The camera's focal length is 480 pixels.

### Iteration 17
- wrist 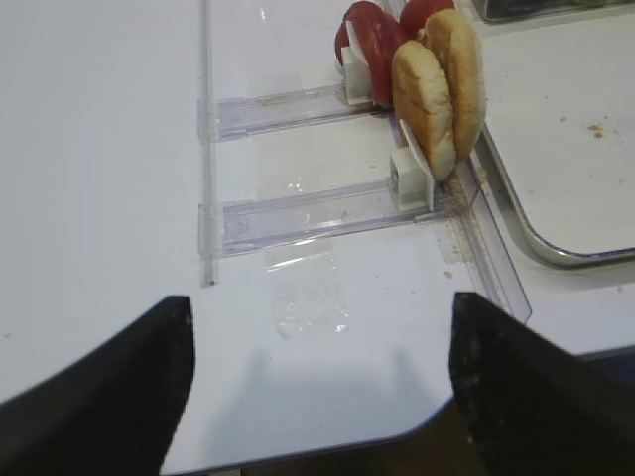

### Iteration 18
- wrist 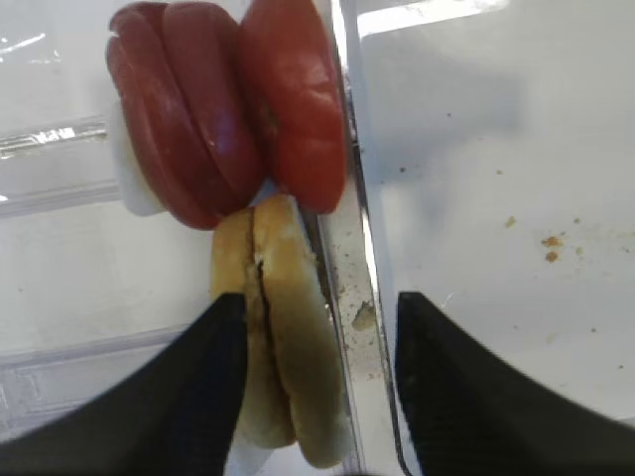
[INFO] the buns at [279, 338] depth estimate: 12.9 cm
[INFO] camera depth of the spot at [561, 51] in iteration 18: 20.2 cm
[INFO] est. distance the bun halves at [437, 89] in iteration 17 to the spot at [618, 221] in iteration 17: 14.4 cm
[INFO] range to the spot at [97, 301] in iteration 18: 22.7 cm
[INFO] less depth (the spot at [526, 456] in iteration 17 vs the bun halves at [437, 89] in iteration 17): the spot at [526, 456] in iteration 17
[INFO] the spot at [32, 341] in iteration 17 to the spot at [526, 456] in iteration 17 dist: 30.0 cm
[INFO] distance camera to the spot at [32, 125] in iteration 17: 39.7 cm
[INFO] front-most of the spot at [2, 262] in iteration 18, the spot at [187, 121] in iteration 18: the spot at [187, 121] in iteration 18
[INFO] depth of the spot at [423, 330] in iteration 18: 9.5 cm
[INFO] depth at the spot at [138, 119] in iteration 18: 14.9 cm
